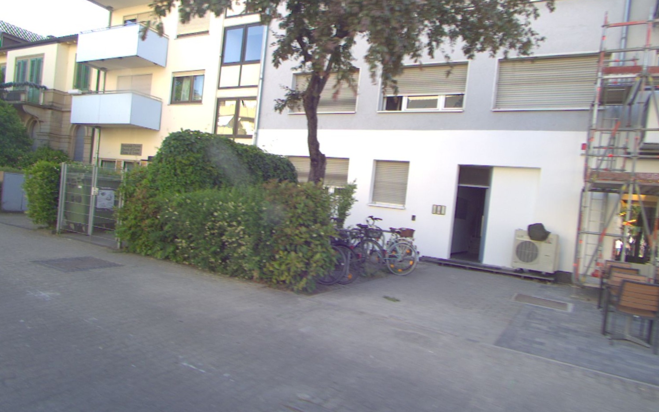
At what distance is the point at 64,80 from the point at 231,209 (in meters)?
20.7

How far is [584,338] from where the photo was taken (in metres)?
5.82

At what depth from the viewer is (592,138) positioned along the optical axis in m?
8.98

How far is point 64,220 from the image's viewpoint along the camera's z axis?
383 inches

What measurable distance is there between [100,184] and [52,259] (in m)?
3.20

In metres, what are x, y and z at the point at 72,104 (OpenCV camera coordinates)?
(-11.60, -4.36, 19.66)

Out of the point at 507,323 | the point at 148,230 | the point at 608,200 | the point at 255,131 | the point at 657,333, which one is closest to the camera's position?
the point at 507,323

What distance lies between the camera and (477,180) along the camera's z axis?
12545mm

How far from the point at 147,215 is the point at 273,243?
122 inches

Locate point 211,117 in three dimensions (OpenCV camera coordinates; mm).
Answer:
(-4725, -3387, 17531)

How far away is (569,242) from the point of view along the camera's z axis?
11.1 metres

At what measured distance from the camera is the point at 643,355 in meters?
5.31

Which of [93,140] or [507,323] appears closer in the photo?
[507,323]

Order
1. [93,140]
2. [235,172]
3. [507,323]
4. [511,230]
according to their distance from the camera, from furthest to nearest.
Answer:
[93,140] → [511,230] → [235,172] → [507,323]

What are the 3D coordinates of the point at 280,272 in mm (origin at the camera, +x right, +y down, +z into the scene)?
(-754, 989, 6640)

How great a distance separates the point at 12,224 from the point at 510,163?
1307cm

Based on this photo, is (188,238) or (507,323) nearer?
(507,323)

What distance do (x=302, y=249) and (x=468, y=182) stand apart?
759 cm

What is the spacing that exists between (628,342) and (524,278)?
5313mm

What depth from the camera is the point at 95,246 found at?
8.74 meters

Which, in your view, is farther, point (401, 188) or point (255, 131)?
point (255, 131)

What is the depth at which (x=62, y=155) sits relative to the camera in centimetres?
1953

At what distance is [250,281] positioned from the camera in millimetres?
7038
